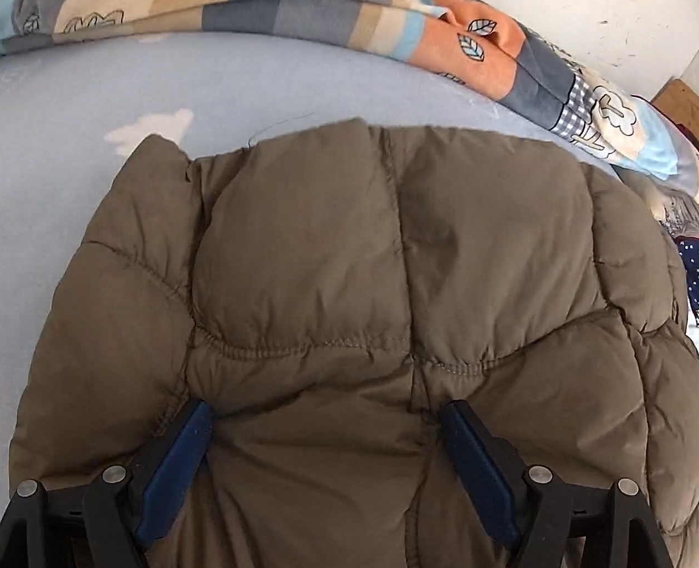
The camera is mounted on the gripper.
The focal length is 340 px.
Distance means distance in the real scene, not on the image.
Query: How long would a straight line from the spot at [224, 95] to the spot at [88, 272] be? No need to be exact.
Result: 27 cm
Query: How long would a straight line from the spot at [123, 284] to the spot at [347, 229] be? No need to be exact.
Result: 8 cm
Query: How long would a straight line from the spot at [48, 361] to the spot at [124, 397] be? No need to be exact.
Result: 3 cm
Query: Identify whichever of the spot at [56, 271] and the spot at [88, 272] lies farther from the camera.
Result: the spot at [56, 271]
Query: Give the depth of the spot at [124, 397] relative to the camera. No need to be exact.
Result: 9 cm
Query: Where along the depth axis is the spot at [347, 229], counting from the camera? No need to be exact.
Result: 11 cm
